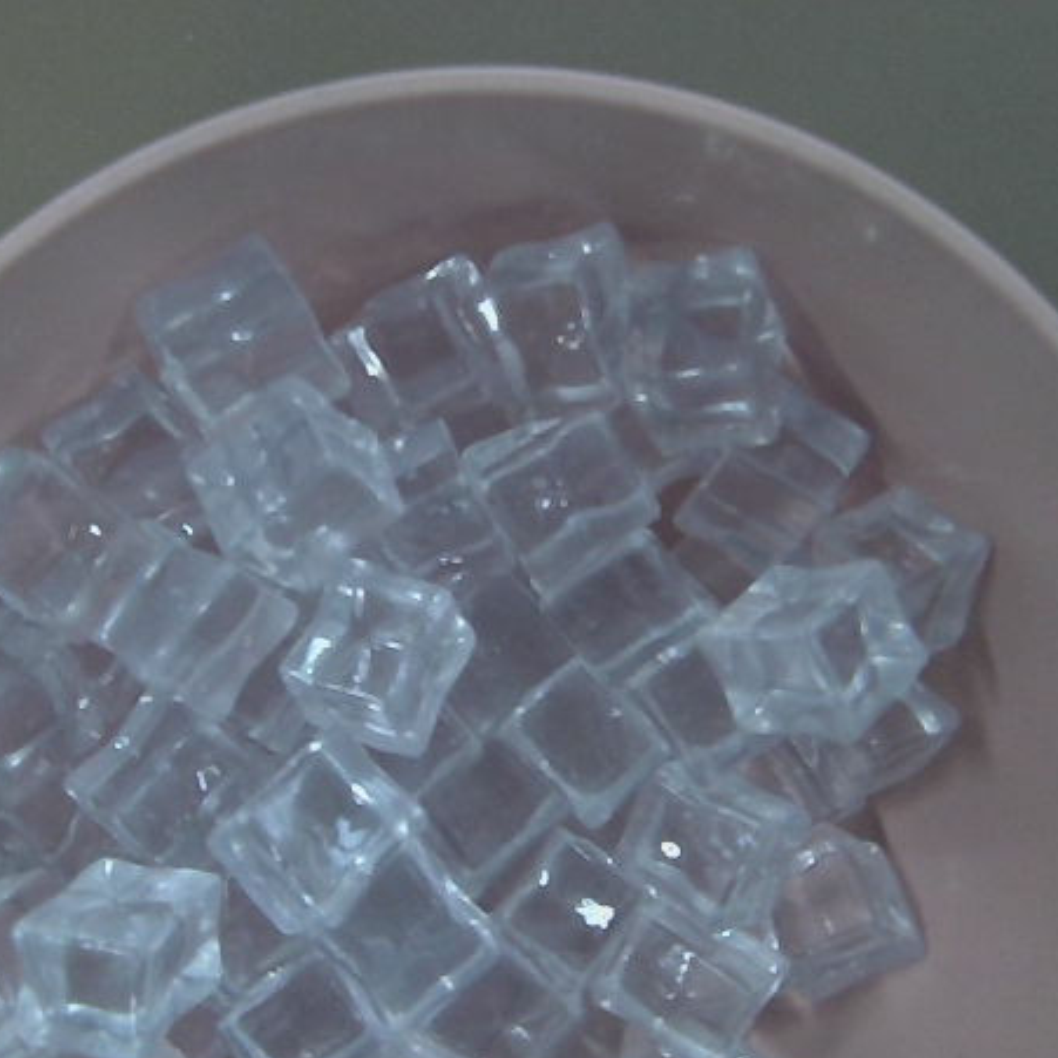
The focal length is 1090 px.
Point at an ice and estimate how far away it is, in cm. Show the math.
Location: (815, 648)
Edge pixels: (727, 696), (899, 610)
Apparent size = √((899 − 727)² + (696 − 610)²) = 192 px
Actual size ≈ 3.0 cm
Distance = focal length × actual size ÷ apparent size = 1090 × 3.0 ÷ 192 = 17.0 cm
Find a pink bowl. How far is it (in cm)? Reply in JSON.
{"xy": [1038, 843], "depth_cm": 17.8}
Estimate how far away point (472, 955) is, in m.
0.178
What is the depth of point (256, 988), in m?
0.173
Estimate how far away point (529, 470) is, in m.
0.177
